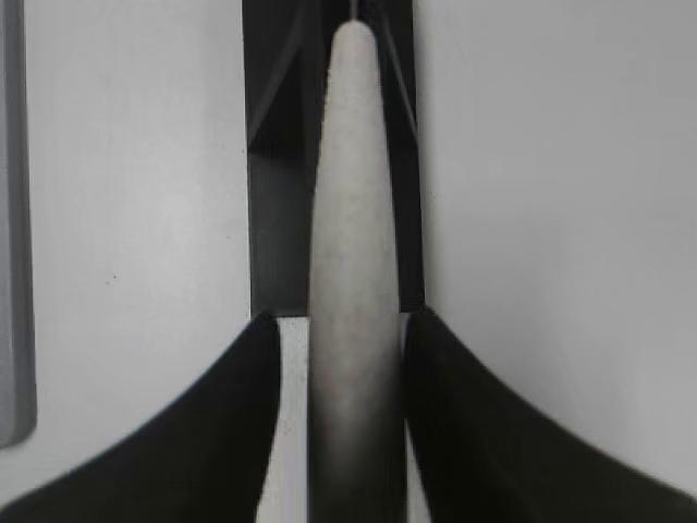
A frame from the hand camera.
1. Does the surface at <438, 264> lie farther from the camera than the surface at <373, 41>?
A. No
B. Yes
B
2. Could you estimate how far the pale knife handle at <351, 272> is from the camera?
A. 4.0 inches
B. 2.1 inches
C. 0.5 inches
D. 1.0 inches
A
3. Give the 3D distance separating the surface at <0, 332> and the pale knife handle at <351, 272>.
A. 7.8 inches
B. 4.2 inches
A
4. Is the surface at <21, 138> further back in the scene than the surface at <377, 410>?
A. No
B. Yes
B
